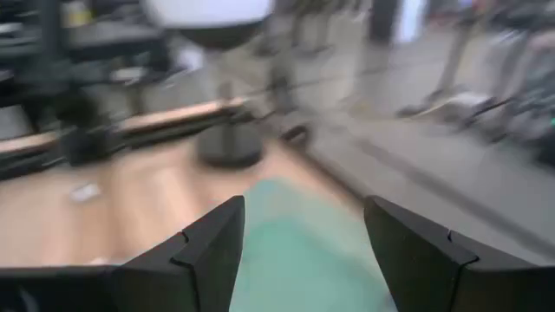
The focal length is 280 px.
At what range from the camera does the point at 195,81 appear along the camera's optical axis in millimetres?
3512

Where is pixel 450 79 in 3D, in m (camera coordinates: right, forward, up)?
(1.868, 3.037, 0.853)

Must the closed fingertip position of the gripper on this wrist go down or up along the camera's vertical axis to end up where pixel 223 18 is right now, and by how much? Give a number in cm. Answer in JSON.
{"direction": "up", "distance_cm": 21.5}

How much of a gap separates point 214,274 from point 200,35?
1.370ft

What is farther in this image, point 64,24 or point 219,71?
point 219,71

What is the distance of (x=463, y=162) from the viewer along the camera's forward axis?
2.118m

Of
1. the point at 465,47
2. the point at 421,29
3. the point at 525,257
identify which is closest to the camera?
the point at 525,257

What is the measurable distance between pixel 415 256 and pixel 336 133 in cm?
247.8

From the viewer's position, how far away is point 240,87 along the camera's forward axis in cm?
330.3

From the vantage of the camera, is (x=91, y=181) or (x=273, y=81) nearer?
(x=91, y=181)

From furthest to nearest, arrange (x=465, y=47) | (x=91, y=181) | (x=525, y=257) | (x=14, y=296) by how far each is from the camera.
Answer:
(x=465, y=47) > (x=525, y=257) > (x=91, y=181) > (x=14, y=296)

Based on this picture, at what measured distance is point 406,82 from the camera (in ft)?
11.757

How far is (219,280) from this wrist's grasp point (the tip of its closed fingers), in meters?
0.045

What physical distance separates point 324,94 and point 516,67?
71.67 inches

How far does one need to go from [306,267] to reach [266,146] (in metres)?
0.310

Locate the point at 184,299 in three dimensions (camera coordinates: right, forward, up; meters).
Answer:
(-0.019, 0.055, -0.028)

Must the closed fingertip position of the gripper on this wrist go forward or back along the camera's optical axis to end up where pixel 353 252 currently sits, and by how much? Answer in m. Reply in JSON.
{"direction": "forward", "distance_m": 0.266}

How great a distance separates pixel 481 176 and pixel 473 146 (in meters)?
0.465

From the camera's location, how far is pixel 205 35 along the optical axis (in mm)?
418

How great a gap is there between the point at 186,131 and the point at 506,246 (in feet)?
5.514

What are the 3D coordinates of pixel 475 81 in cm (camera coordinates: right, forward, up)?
(216.3, 306.3, 84.3)

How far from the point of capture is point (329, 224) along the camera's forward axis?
41.7 cm

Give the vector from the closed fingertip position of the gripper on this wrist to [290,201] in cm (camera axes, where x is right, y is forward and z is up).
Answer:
(0.9, 33.9, -5.1)

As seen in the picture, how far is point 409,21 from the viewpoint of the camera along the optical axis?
14.821 ft

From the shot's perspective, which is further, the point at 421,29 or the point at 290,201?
the point at 421,29

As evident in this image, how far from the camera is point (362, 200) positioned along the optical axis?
45.9 cm

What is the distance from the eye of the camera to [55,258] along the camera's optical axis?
1.188 ft
